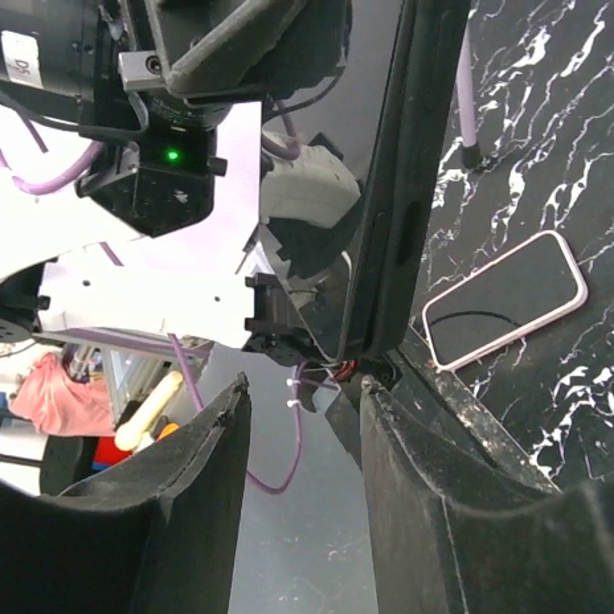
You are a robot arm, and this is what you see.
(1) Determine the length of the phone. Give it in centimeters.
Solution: 15.6 centimetres
